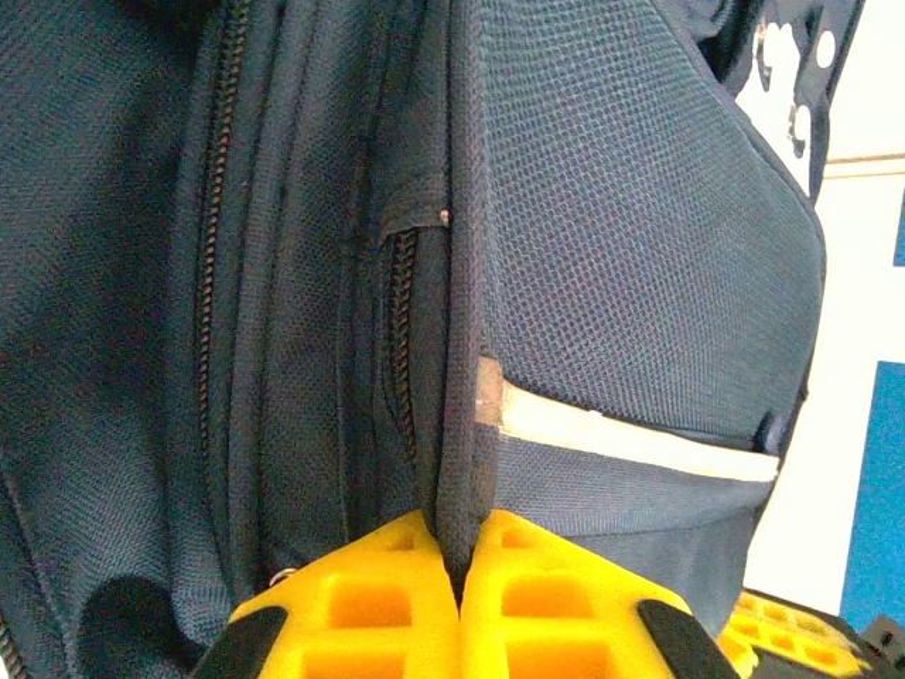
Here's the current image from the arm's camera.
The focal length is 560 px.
1. Say whether the backpack near (357, 262) is left of the gripper. Answer yes or no.
Yes
2. Check whether the long zipper near (403, 246) sits less than 10 centimetres away from the jaw tips. Answer yes or no.
Yes
3. Report the distance the backpack near (357, 262) lies ahead of the fingertips along the gripper's heading. No need to be exact. Don't use digits.
Three centimetres
4. in gripper frame, up/down to the backpack near (357, 262)? No need to be exact. Don't use digits.
Up four centimetres
